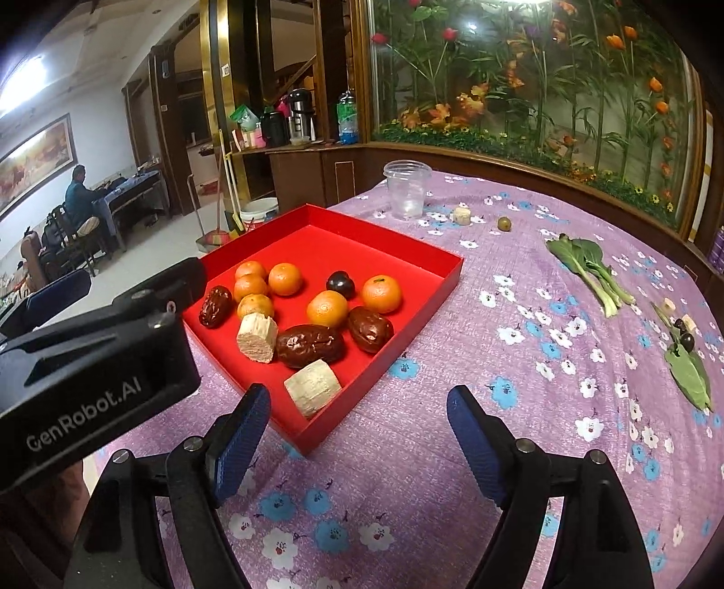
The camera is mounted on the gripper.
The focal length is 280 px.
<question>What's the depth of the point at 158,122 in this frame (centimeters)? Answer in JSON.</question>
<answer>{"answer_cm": 210.6}</answer>
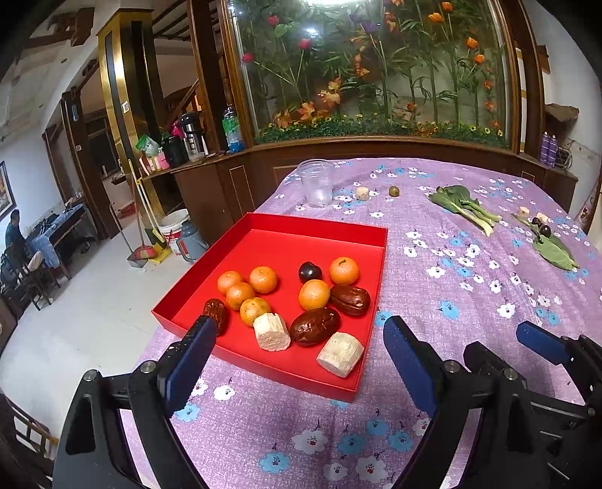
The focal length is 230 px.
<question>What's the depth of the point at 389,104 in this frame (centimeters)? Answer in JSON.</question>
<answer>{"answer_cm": 108.8}</answer>
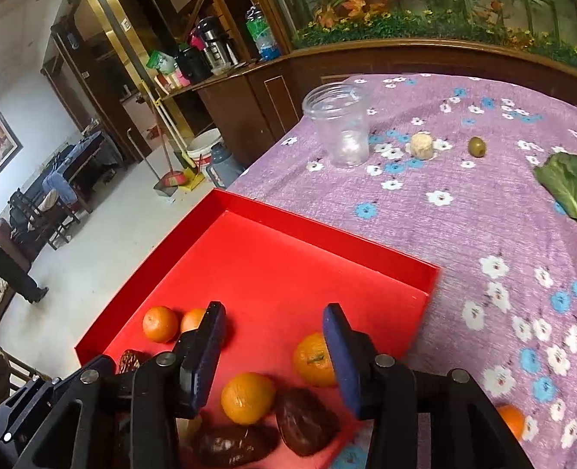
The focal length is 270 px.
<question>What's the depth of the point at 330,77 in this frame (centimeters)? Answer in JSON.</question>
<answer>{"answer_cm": 112.2}</answer>
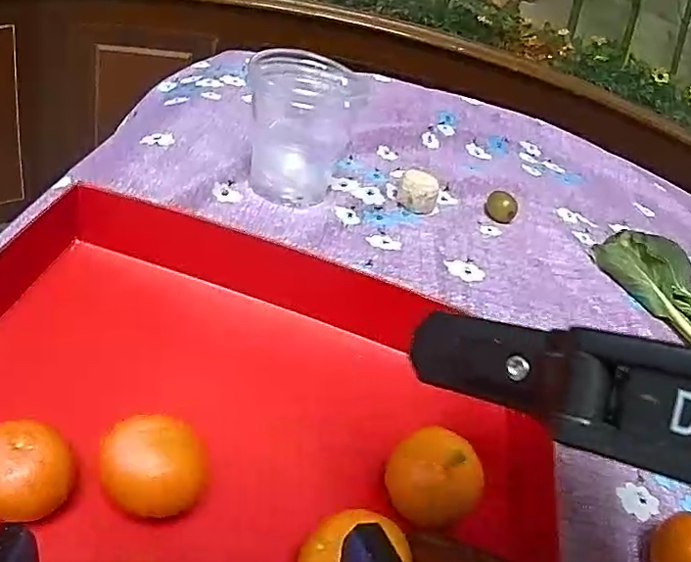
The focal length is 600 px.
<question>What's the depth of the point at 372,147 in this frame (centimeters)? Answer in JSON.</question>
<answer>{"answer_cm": 50.7}</answer>
